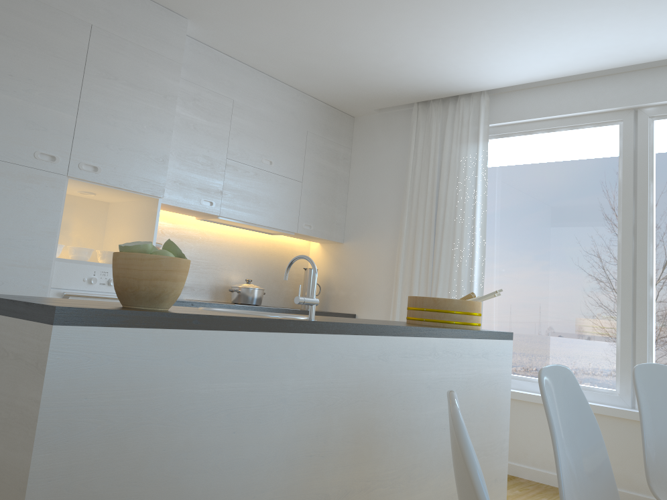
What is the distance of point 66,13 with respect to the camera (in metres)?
3.06

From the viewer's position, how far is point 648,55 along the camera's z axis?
142 inches

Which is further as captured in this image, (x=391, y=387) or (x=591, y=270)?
(x=591, y=270)

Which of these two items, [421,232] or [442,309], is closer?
[442,309]

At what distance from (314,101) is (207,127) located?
1.17 m

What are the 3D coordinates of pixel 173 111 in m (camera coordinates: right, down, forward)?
(-0.98, -0.85, 3.60)

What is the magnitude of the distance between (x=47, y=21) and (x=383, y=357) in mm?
2417

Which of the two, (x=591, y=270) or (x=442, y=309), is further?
(x=591, y=270)

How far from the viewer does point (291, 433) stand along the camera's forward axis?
183cm

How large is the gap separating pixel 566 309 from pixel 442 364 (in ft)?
6.15

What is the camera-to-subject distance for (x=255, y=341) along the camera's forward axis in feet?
5.59

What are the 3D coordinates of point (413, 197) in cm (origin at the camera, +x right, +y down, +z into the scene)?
(64, -42, 473)

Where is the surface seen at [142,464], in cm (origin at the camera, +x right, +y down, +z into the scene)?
(-45, 50, 143)

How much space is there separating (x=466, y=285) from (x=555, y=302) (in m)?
0.62

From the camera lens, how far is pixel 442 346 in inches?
99.5

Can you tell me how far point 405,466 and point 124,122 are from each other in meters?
2.37

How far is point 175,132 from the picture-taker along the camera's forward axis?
3.85m

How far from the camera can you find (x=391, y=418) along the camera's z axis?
7.35ft

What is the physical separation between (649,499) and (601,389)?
2.11 feet

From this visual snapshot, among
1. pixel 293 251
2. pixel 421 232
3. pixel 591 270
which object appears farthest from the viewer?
pixel 293 251

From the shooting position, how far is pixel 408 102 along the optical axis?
482 centimetres

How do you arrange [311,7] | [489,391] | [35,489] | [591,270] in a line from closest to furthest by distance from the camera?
[35,489] → [489,391] → [311,7] → [591,270]

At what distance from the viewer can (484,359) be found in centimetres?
284
